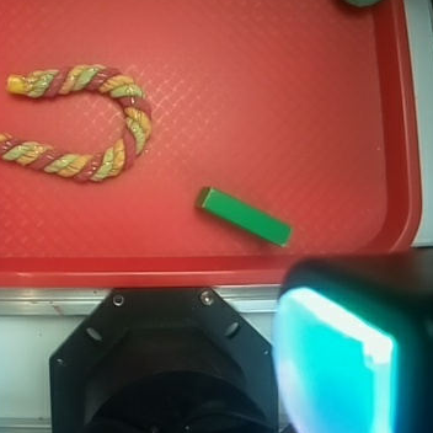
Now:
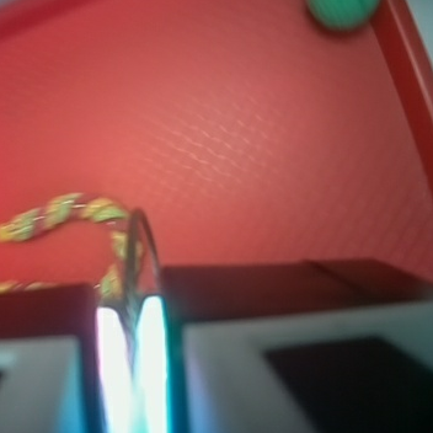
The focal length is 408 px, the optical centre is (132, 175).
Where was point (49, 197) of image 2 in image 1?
[72, 63]
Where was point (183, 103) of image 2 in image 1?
[216, 21]
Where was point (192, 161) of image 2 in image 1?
[211, 71]
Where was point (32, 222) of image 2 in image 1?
[49, 80]
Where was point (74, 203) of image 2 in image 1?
[97, 74]
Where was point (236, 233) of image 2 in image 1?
[233, 141]
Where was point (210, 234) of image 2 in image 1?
[211, 136]
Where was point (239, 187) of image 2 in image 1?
[244, 104]
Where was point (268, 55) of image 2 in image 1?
[293, 7]
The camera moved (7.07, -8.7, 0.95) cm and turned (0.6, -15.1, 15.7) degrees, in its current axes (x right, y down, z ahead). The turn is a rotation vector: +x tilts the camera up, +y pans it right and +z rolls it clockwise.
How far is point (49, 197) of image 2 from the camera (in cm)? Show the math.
Same point in image 1: (72, 63)
Lens distortion: small
Corrected for the turn = (72, 63) rotated by (-0.6, 15.1, -15.7) degrees = (152, 74)
Parallax in y = 74 - 197 = -123 px
Pixels from centre = 74 - 175 = -101 px
Depth = (focal length · move down - pixels from centre · move ahead) / parallax = (408 · (-8.7) - (-101) · 0.95) / (-123) = (-3549.6 - (-95.95)) / (-123) = -3453.65 / (-123) = 28.1 cm
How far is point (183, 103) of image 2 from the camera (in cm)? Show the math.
Same point in image 1: (216, 21)
Lens distortion: small
Corrected for the turn = (216, 21) rotated by (-0.6, 15.1, -15.7) degrees = (285, -20)
Parallax in y = -20 - 103 = -123 px
Pixels from centre = -20 - 175 = -195 px
Depth = (focal length · move down - pixels from centre · move ahead) / parallax = (408 · (-8.7) - (-195) · 0.95) / (-123) = (-3549.6 - (-185.25)) / (-123) = -3364.35 / (-123) = 27.4 cm
